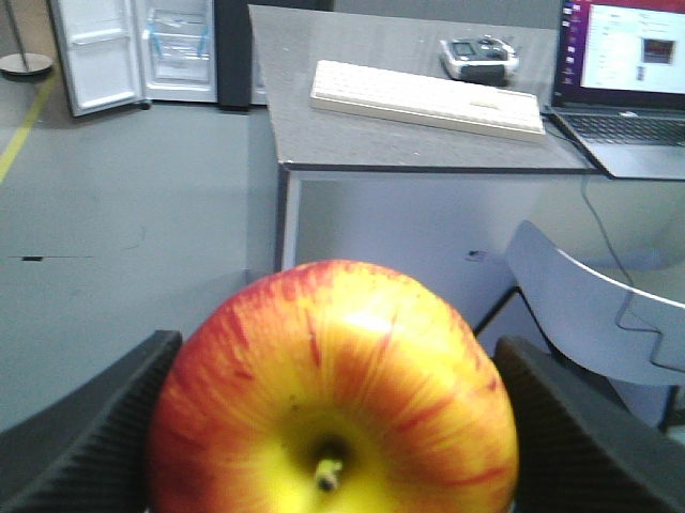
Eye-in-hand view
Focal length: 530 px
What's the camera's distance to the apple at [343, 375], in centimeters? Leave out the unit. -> 9.2
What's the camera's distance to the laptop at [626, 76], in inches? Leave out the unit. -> 41.7
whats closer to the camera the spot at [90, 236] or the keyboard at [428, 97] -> keyboard at [428, 97]
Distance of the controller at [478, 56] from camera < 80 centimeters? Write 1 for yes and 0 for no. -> 0
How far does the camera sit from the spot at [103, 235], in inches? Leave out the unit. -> 80.4
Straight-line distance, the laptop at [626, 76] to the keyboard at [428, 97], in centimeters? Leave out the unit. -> 41.5
